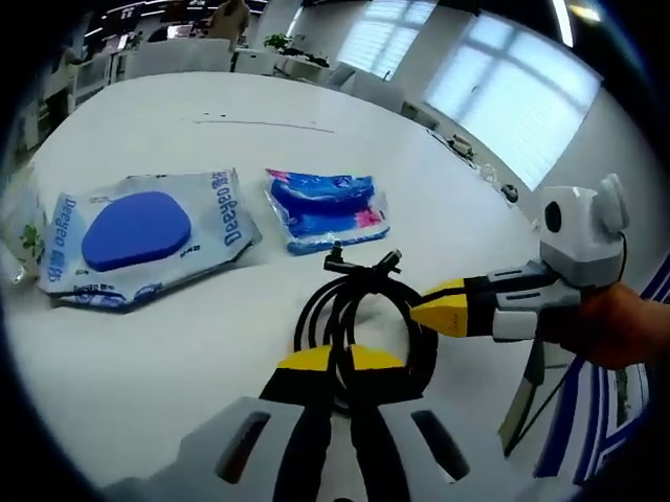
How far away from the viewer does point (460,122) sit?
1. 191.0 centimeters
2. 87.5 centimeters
1

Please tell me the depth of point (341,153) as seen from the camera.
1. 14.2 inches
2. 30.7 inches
1

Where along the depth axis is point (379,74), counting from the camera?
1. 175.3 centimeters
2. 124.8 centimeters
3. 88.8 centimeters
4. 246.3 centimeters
4

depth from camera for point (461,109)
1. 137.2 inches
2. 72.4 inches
2

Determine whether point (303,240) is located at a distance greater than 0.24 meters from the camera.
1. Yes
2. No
2

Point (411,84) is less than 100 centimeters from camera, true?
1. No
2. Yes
1

